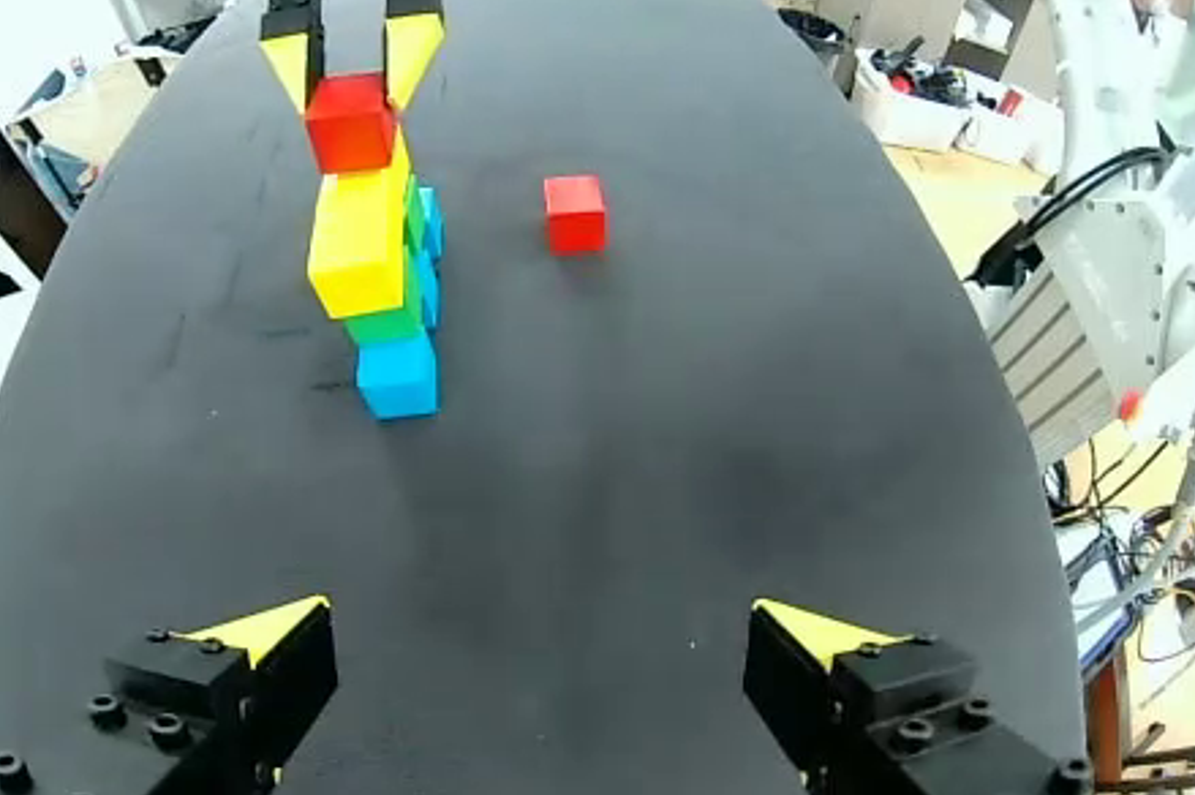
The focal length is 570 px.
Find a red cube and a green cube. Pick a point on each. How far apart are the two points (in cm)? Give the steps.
Red cube: pixel (575, 197), depth ≈ 28.9 cm
Green cube: pixel (393, 325), depth ≈ 23.3 cm
Offset in the image plane ≈ 11.0 cm
Depth offset = 28.9 − 23.3 = 5.6 cm
Straight-line distance = √(offset in the image plane² + depth offset²) = √(11.0² + 5.6²) = 12.3 cm
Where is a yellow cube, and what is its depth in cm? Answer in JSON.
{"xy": [352, 262], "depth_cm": 19.5}
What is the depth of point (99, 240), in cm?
34.8
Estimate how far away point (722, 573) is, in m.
0.224
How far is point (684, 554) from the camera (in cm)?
22.9
